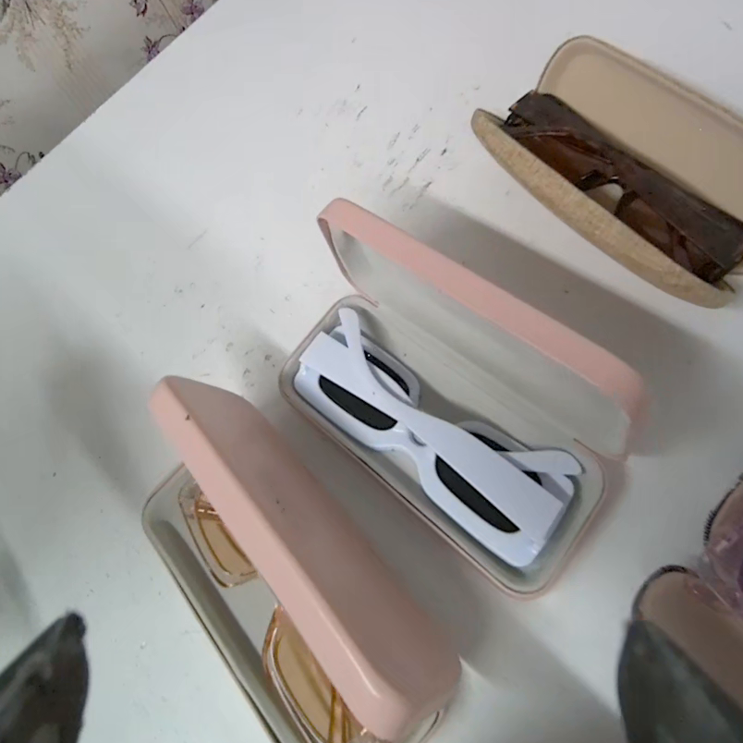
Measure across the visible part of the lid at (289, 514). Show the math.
True size ≈ 16.1 cm
Edges: (199, 383), (427, 715)
Apparent size = √((427 − 199)² + (715 − 383)²) = 403 px
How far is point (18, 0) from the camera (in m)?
0.51
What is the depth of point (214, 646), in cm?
28.4
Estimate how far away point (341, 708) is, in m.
0.24
